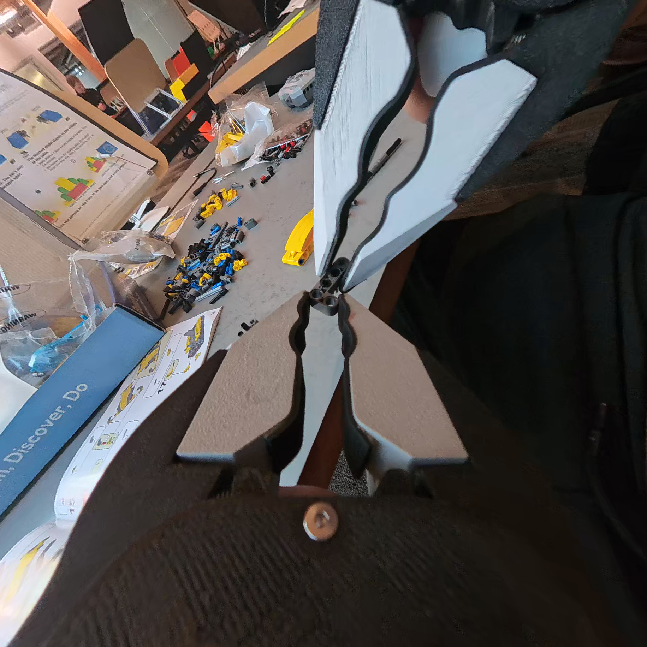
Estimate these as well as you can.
Report the depth value at the point at (346, 117). 110 mm
Which is at a greater distance from the camera, the point at (197, 62) or the point at (31, 425)? the point at (197, 62)
Quick one: depth of the point at (150, 40)? 4991 mm
Is it more than 190 mm from the camera to the point at (29, 447)? yes
The point at (7, 248) is how far from the camera? 419 mm
